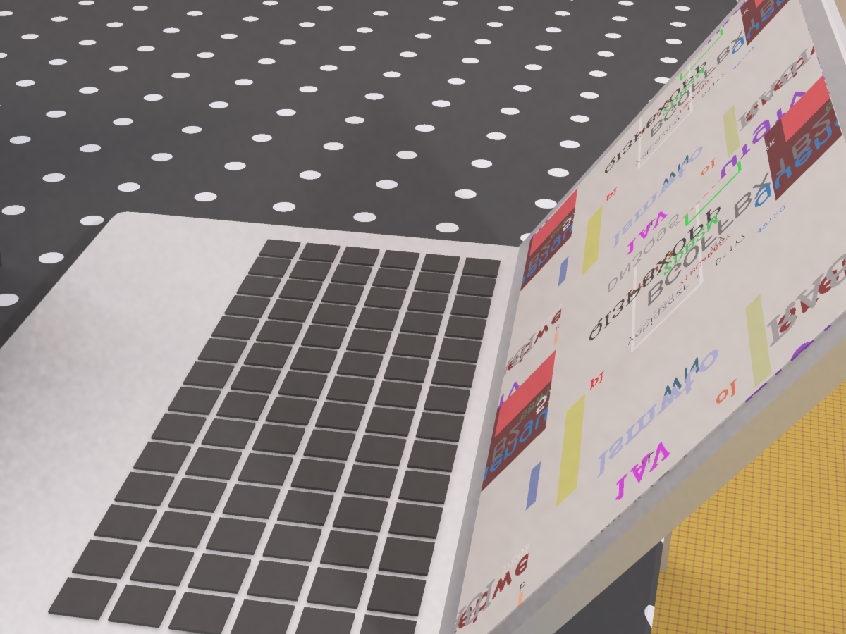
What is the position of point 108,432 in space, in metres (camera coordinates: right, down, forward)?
(-0.116, 0.043, 0.490)

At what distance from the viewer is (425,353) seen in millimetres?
543

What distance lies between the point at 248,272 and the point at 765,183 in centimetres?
27.3

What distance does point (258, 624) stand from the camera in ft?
1.319

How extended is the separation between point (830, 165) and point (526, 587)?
142 mm

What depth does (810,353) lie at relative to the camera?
1.007 feet

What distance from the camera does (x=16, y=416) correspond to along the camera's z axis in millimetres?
498

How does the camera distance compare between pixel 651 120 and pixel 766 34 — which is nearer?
pixel 766 34

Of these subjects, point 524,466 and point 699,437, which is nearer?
point 699,437

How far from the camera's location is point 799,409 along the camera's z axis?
0.308 m

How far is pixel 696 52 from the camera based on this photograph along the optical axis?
0.573 metres

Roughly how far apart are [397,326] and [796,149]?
215 mm

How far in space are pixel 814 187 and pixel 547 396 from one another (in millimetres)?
126

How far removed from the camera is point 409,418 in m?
0.501

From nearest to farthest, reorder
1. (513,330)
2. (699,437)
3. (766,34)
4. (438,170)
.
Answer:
(699,437) < (766,34) < (513,330) < (438,170)

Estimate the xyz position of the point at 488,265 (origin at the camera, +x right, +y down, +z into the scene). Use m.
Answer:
(0.030, -0.024, 0.613)

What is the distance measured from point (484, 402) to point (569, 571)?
0.560 ft

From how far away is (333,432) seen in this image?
49.2 cm

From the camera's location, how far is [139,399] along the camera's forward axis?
1.675 feet

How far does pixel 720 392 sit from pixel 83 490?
233 mm

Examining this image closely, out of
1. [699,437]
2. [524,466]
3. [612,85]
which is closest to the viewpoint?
[699,437]

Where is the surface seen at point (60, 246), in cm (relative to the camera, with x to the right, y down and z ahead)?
(-17.6, -3.5, 64.9)

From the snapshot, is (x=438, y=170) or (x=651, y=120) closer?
(x=651, y=120)
